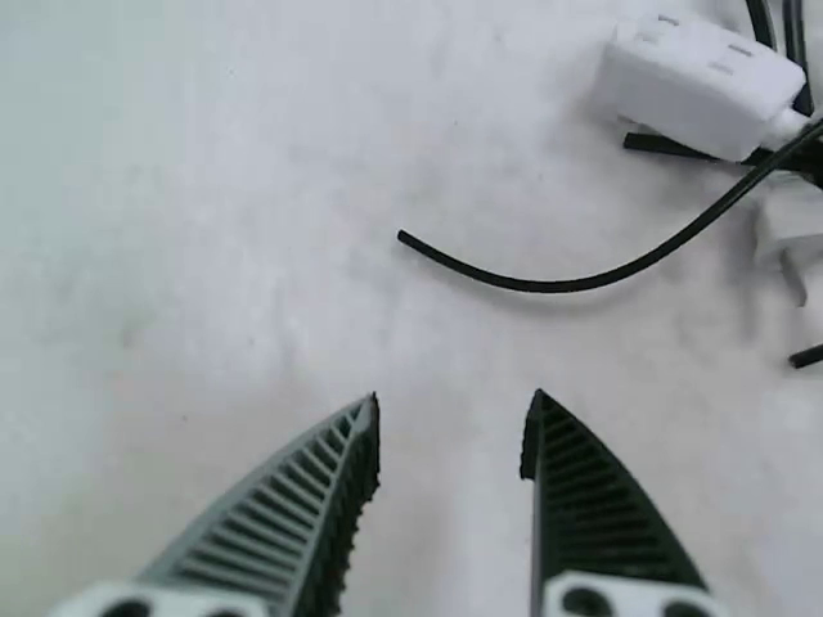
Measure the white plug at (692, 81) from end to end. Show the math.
Actual size ≈ 5.7 cm
Opposite edges: (608, 45), (801, 129)
Apparent size = sqrt((801 - 608)^2 + (129 - 45)^2) = 210 px
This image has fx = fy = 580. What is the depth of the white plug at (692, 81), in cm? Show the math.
Depth = focal length * actual size / apparent size = 580 * 5.7 / 210 = 15.7 cm
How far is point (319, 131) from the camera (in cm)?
20.3
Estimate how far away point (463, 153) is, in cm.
19.0
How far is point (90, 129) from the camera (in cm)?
22.0
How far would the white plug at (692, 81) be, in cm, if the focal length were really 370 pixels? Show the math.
Depth = focal length * actual size / apparent size = 370 * 5.7 / 210 = 10.0 cm
